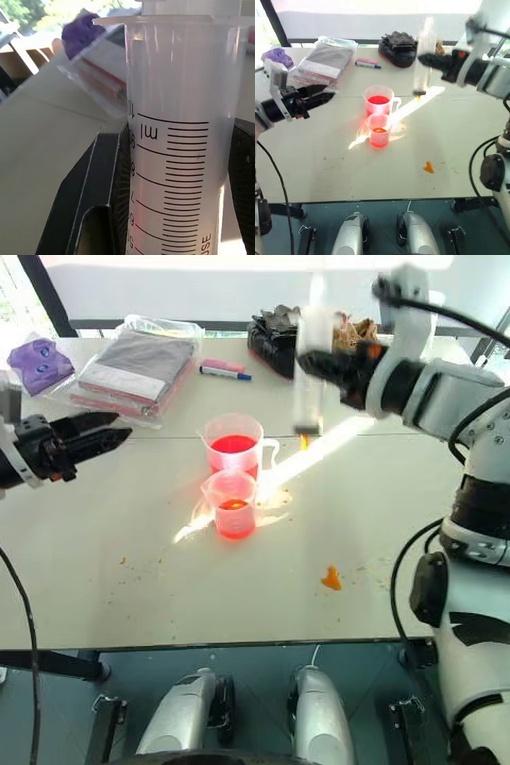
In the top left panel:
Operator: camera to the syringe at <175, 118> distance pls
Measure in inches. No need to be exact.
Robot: roughly 3 inches
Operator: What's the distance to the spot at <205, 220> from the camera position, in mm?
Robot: roughly 92 millimetres
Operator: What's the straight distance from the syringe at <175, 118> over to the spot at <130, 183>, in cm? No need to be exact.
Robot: roughly 3 centimetres
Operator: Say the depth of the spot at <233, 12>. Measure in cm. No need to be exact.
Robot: roughly 7 centimetres
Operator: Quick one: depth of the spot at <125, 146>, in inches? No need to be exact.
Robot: roughly 3 inches
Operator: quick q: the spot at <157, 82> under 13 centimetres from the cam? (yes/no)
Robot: yes
